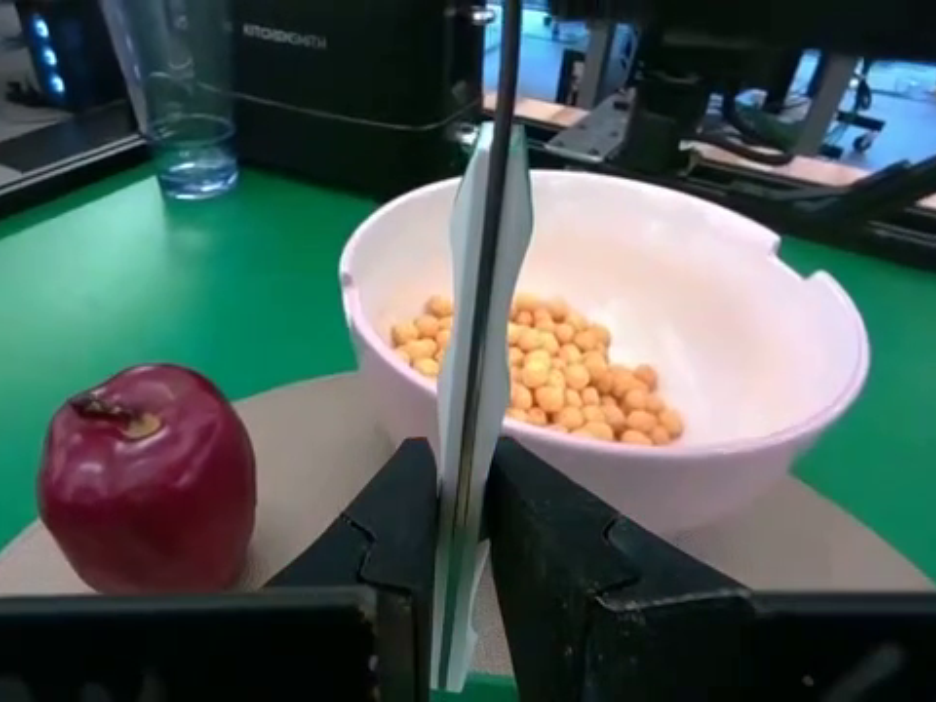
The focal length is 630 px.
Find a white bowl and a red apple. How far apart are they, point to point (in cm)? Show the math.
White bowl: pixel (662, 264), depth ≈ 29.5 cm
Red apple: pixel (147, 490), depth ≈ 17.5 cm
Gap across the image ≈ 20.8 cm
Depth gap = 29.5 - 17.5 = 12.0 cm
Distance = √(gap across the image² + depth gap²) = √(20.8² + 12.0²) = 24.0 cm
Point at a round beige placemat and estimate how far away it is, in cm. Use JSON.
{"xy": [792, 545], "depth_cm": 25.4}
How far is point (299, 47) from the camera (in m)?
0.448
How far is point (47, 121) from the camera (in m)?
2.946
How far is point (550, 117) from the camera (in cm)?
66.2
